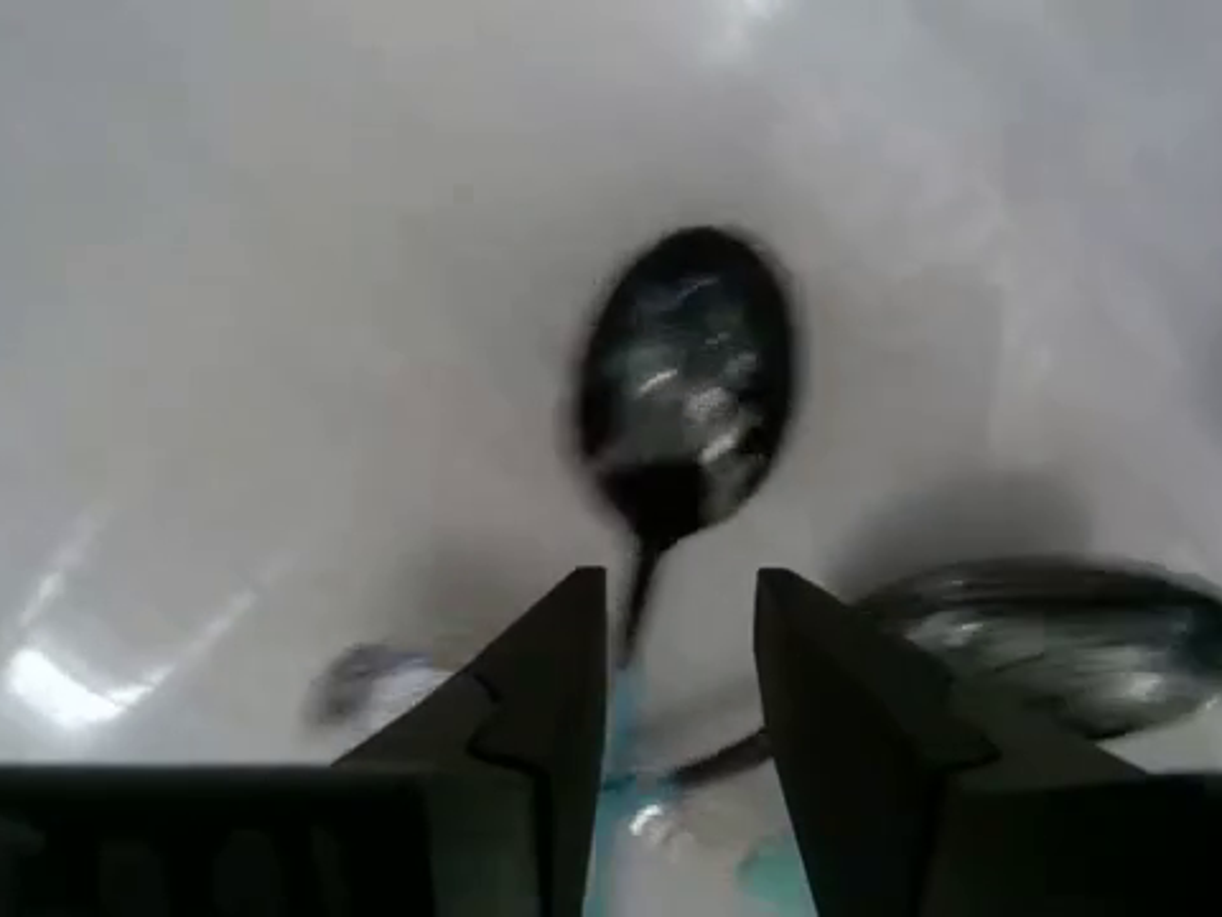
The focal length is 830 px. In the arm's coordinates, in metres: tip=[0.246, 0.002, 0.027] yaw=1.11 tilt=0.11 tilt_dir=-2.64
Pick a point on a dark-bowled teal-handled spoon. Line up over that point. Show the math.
Dark-bowled teal-handled spoon: at (678, 383)
Where the gripper would land: (679, 548)
Gap right in the picture ≈ 0.000 m
Gap up in the picture ≈ 0.025 m
Picture right, in the arm's axes = (cos(yaw), sin(yaw)) = (cos(1.11), sin(1.11)) = (0.445, 0.896)
Picture up, in the arm's axes = (-sin(yaw), cos(yaw)) = (-0.896, 0.445)
Move = gap right * picture right + gap up * picture up = 0.000 * (0.445, 0.896) + 0.025 * (-0.896, 0.445) = (-0.022, 0.011) m
Target = tip + move = (0.246, 0.002) + (-0.022, 0.011) = (0.224, 0.013) m
Length of the move = sqrt((-0.022)^2 + 0.011^2) = 0.025 m
Lined up already (within 0.02 m)? 0.025 >= 0.02, so no
